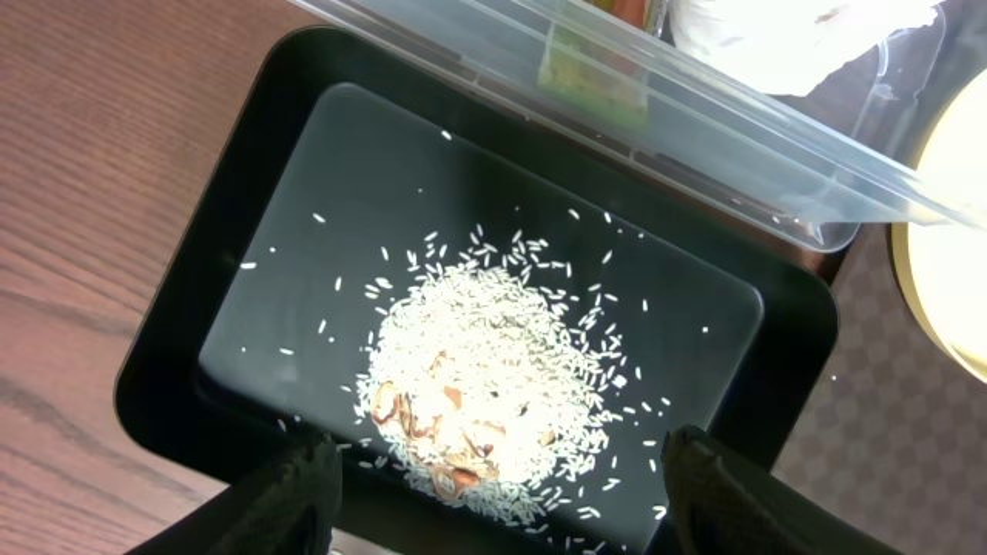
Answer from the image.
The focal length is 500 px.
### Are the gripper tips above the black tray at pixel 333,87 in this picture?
Nope.

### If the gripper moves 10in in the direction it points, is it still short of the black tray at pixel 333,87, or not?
nope

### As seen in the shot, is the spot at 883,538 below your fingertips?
Yep.

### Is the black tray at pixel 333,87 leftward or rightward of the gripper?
Looks like left.

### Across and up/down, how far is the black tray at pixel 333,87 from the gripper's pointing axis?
Shift 3.0in left and 2.0in up.

